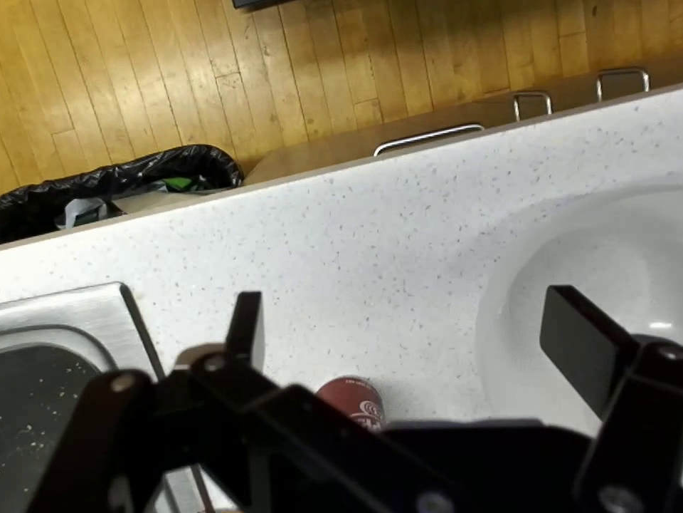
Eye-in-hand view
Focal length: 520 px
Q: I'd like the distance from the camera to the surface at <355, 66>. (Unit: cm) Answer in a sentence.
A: Seen from the camera, the surface at <355, 66> lies at a depth of 115.3 cm.
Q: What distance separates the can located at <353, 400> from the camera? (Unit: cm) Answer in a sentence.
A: The camera is separated from the can located at <353, 400> by 37.8 cm.
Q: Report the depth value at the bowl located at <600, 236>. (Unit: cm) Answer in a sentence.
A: From the lens, the bowl located at <600, 236> is about 38.7 cm away.
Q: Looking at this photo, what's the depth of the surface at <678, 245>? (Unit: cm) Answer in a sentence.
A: Measured from the camera, the surface at <678, 245> is 38.2 cm away.
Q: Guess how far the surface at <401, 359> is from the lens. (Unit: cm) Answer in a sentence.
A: The camera's distance to the surface at <401, 359> comes out to 41.1 cm.
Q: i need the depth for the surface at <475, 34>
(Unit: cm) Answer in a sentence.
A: In this image, the depth of the surface at <475, 34> is roughly 115.1 cm.
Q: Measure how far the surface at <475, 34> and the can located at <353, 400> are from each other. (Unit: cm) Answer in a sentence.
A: The straight-line distance between the surface at <475, 34> and the can located at <353, 400> is 100.8 cm.
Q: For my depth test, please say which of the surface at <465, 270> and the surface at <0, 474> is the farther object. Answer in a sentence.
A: Seen from the camera, of the surface at <465, 270> and the surface at <0, 474> the further one is the surface at <0, 474>.
